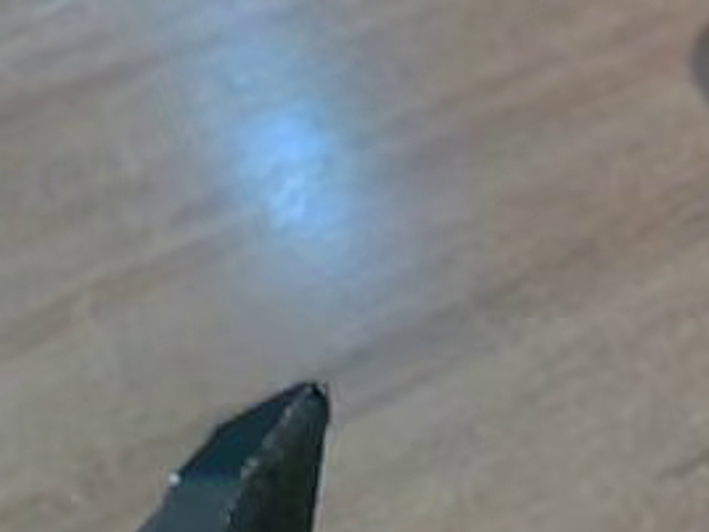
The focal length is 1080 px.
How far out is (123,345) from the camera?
0.350m

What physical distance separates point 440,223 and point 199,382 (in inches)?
3.62

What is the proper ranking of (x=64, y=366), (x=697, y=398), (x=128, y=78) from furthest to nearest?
(x=128, y=78) → (x=64, y=366) → (x=697, y=398)

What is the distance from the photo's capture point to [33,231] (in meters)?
0.426

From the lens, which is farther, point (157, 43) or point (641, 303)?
point (157, 43)

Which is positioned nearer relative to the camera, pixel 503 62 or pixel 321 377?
pixel 321 377

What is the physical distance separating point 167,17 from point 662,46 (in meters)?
0.277

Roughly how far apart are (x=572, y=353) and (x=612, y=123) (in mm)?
116

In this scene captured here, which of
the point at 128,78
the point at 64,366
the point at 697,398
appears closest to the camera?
the point at 697,398

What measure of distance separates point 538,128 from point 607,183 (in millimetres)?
49

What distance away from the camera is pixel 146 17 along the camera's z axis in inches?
22.97

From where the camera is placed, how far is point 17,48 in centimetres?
59.8

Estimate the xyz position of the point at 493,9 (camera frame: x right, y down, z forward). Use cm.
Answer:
(6.2, -11.3, 47.4)

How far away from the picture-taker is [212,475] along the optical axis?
0.089 metres

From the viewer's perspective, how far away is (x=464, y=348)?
301mm

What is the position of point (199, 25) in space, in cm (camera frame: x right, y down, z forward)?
(-7.5, -12.0, 55.3)

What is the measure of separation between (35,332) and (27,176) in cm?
11.6

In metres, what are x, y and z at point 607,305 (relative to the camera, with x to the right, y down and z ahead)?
(0.071, 0.011, 0.296)

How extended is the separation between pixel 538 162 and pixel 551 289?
0.233 ft

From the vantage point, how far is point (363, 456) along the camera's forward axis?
277mm

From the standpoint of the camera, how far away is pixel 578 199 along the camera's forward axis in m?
0.341

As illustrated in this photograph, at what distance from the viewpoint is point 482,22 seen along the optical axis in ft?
1.530

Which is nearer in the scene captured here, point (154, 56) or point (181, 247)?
point (181, 247)
